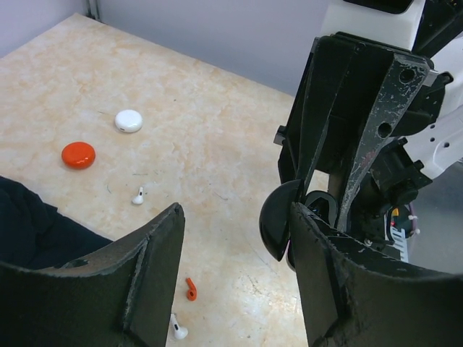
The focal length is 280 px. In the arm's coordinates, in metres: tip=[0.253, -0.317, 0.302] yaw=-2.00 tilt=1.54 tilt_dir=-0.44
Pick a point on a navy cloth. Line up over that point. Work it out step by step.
Navy cloth: pixel (39, 238)
Spot straight below the gripper: (201, 320)
Offset right in the image ≈ -0.210 m
Offset up in the image ≈ 0.071 m
Image right, in the arm's axes = (cos(yaw), sin(yaw)) = (cos(-2.00), sin(-2.00)) = (-0.416, -0.909)
Image up, in the arm's axes = (-sin(yaw), cos(yaw)) = (0.909, -0.416)
Move = offset right × image right + offset up × image up = -0.210 × (-0.416, -0.909) + 0.071 × (0.909, -0.416) = (0.152, 0.161) m
Target = tip + move = (0.253, -0.317) + (0.152, 0.161) = (0.405, -0.156) m
Distance to move = √(0.152² + 0.161²) = 0.221 m
Already lined up (within 0.02 m)? 0.221 ≥ 0.02, so no
